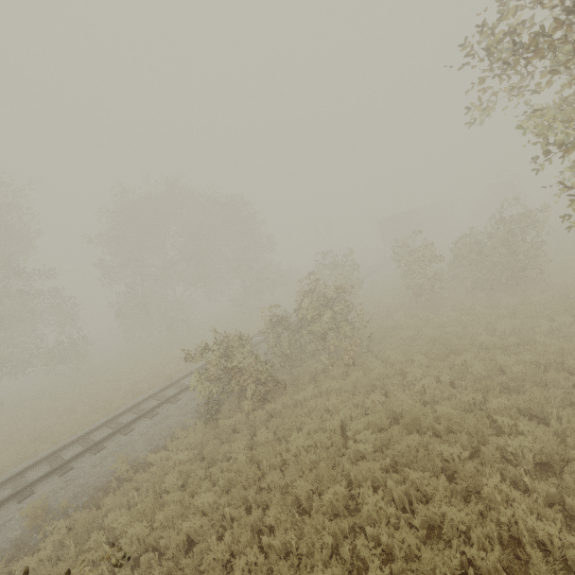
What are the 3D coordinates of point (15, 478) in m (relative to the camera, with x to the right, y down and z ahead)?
(-9.39, 6.58, 10.54)

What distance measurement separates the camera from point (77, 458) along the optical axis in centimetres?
1063

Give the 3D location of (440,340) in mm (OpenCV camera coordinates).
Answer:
(5913, 2069, 11721)

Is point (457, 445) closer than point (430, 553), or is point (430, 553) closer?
point (430, 553)

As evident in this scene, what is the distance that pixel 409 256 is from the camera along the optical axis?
58.4 feet

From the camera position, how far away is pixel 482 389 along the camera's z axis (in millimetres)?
8440

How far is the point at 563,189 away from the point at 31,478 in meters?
16.7

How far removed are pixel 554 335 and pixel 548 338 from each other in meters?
1.65

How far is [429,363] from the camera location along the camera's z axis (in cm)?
1087

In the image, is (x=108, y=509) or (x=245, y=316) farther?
(x=245, y=316)

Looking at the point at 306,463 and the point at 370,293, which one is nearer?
the point at 306,463

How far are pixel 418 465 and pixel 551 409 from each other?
142 inches

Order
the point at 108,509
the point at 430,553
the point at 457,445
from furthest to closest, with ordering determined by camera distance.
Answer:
1. the point at 108,509
2. the point at 457,445
3. the point at 430,553

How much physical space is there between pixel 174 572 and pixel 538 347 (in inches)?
443

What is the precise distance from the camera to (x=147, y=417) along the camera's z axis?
1236 cm

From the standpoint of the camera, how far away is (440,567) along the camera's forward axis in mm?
4658

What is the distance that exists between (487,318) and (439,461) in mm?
8717

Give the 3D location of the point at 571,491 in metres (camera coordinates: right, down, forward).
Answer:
(4.98, 3.57, 5.32)

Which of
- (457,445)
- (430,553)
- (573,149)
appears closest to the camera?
(430,553)

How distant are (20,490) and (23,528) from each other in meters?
1.68

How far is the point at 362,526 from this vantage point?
6107mm

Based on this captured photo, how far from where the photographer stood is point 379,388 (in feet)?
34.7

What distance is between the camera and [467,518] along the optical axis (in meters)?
5.13
